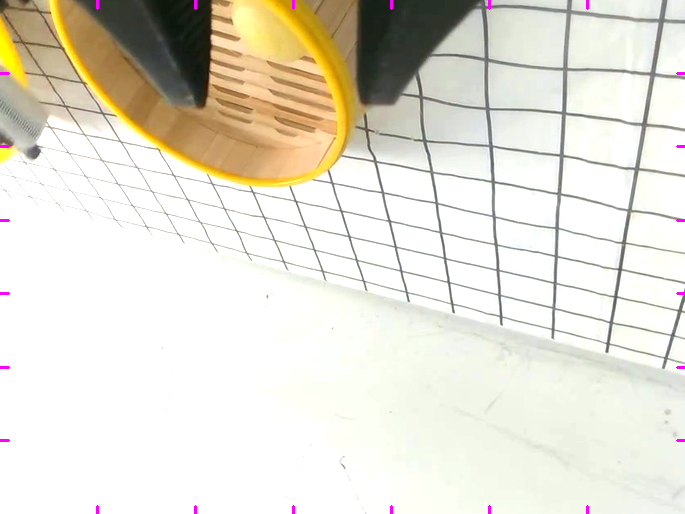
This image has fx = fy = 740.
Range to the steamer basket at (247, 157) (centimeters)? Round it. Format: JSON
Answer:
{"result_cm": 53}
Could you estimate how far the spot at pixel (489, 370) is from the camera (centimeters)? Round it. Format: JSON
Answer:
{"result_cm": 66}
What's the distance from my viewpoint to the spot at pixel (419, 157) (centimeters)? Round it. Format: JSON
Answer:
{"result_cm": 51}
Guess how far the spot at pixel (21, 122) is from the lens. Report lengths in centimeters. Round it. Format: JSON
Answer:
{"result_cm": 39}
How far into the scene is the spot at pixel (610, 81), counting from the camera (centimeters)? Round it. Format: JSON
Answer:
{"result_cm": 40}
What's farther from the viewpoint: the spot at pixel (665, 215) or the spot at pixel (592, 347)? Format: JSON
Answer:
{"result": "spot at pixel (592, 347)"}
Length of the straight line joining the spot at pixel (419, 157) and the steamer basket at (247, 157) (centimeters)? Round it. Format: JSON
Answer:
{"result_cm": 12}
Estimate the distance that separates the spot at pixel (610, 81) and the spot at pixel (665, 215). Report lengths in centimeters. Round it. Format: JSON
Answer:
{"result_cm": 10}
